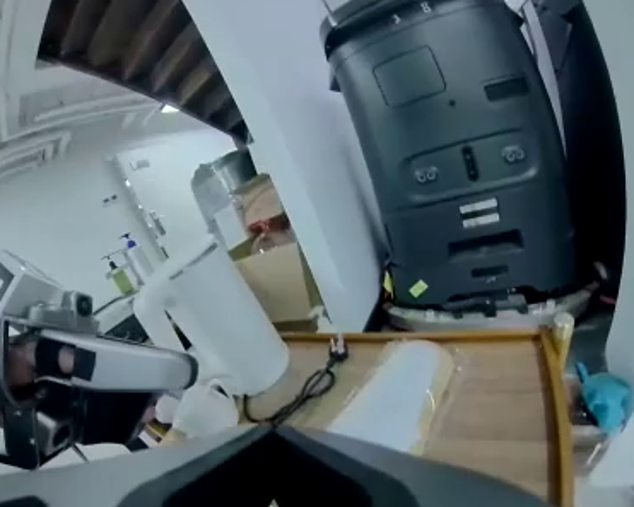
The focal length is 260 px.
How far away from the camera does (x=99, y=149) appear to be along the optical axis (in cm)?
243.2

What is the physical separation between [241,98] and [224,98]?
1806 millimetres

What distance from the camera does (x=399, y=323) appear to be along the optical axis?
889 millimetres

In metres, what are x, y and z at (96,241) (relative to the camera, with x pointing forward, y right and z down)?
(2.249, -2.361, -0.233)

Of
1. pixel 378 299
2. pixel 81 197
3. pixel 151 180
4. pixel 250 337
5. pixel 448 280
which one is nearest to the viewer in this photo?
pixel 250 337

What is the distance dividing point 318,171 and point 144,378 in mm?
774

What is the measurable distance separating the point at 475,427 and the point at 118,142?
3886 millimetres

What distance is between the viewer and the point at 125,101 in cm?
220.4

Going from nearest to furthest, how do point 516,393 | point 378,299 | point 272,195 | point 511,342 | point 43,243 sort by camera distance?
point 516,393
point 511,342
point 378,299
point 272,195
point 43,243

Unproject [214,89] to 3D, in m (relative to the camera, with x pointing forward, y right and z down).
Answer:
(2.082, -0.856, -1.502)

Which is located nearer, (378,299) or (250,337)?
(250,337)

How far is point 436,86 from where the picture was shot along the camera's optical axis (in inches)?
23.12

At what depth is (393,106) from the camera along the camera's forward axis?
65.0 centimetres

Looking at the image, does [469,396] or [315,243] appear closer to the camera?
[469,396]

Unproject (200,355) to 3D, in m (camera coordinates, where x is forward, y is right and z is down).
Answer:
(0.364, -0.186, 0.161)

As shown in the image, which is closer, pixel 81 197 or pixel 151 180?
pixel 81 197

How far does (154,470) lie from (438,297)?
85.9cm

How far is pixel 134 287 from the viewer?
3.049ft

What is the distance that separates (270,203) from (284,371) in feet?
3.339

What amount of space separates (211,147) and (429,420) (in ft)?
14.130

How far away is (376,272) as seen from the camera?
3.551 ft

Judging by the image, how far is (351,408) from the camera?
27.4cm

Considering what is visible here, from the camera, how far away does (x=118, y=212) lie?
252.3cm
